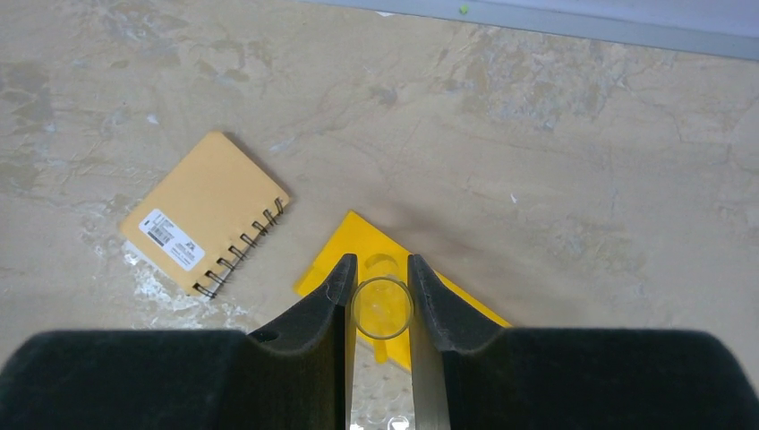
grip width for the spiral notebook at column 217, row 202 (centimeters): 11
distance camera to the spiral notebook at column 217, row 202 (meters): 0.29
